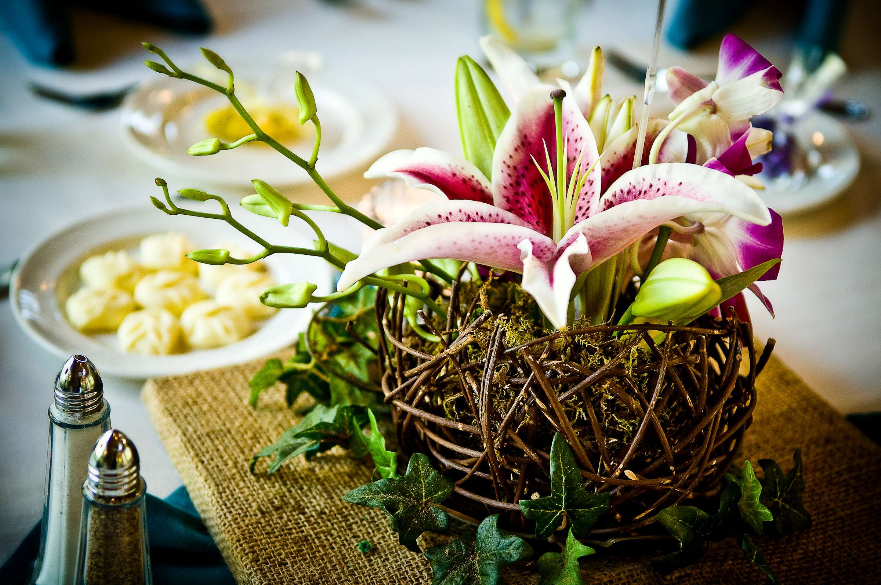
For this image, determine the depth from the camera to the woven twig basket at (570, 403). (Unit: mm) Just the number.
553
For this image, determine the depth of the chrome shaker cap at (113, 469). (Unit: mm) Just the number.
509
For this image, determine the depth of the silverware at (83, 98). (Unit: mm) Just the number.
1072
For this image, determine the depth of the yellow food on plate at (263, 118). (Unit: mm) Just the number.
1050
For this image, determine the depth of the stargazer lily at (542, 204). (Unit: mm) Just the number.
547
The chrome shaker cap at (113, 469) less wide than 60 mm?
Yes
